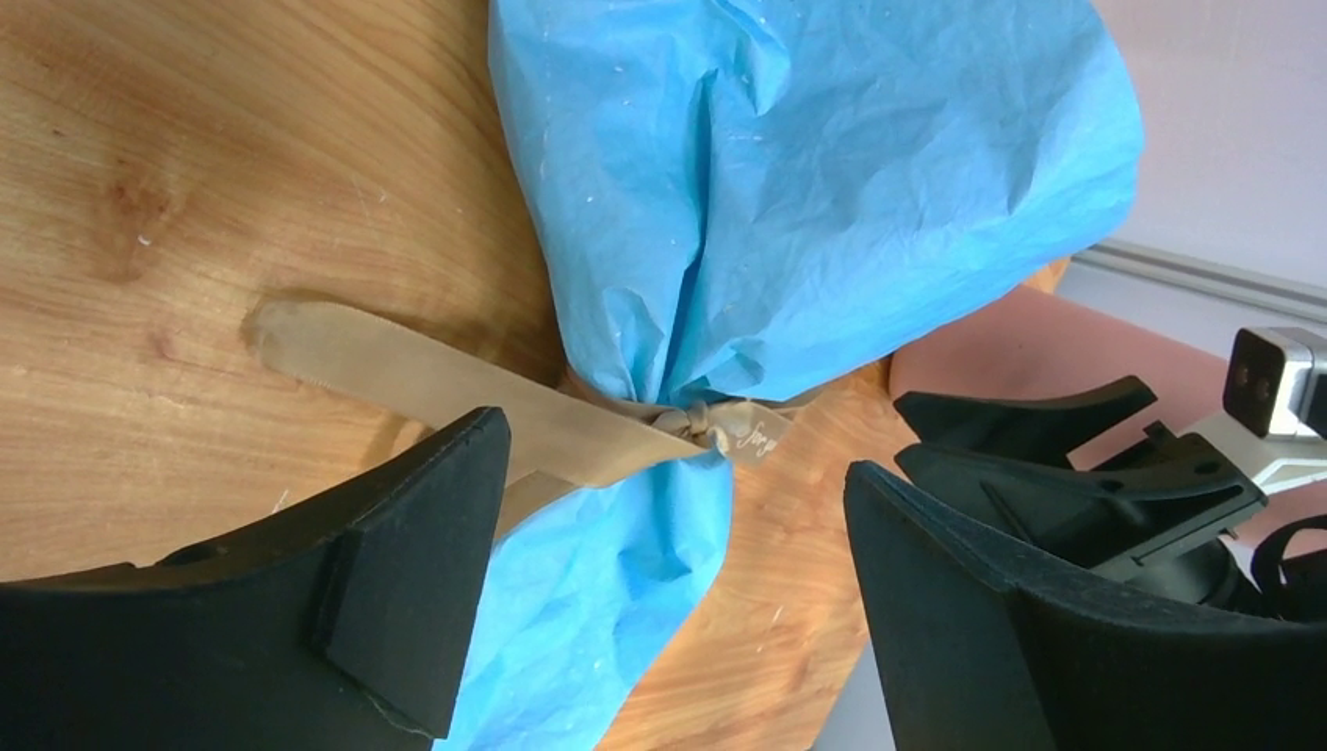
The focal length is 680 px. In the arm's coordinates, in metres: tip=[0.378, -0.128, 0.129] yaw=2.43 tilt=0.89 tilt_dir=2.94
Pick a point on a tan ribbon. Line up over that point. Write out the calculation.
Tan ribbon: pixel (587, 438)
Going straight down, the gripper lands at: (430, 329)
Error right in the picture ≈ 0.026 m
Error up in the picture ≈ -0.032 m
Picture right, in the arm's axes = (cos(yaw), sin(yaw)) = (cos(2.43), sin(2.43)) = (-0.757, 0.653)
Picture up, in the arm's axes = (-sin(yaw), cos(yaw)) = (-0.653, -0.757)
Move = error right · picture right + error up · picture up = 0.026 · (-0.757, 0.653) + (-0.032) · (-0.653, -0.757) = (0.001, 0.041) m
Goal = tip + move = (0.378, -0.128) + (0.001, 0.041) = (0.379, -0.087) m
Distance to move = √(0.001² + 0.041²) = 0.041 m
Lined up to begin with (within 0.02 m)? 0.041 ≥ 0.02, so no
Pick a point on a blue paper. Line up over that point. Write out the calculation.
Blue paper: pixel (812, 165)
Going straight down, the gripper lands at: (430, 329)
Error right in the picture ≈ 0.092 m
Error up in the picture ≈ 0.051 m
Picture right, in the arm's axes = (cos(yaw), sin(yaw)) = (cos(2.43), sin(2.43)) = (-0.757, 0.653)
Picture up, in the arm's axes = (-sin(yaw), cos(yaw)) = (-0.653, -0.757)
Move = error right · picture right + error up · picture up = 0.092 · (-0.757, 0.653) + 0.051 · (-0.653, -0.757) = (-0.103, 0.021) m
Goal = tip + move = (0.378, -0.128) + (-0.103, 0.021) = (0.275, -0.107) m
Distance to move = √((-0.103)² + 0.021²) = 0.105 m
Lined up to begin with (within 0.02 m)? 0.105 ≥ 0.02, so no
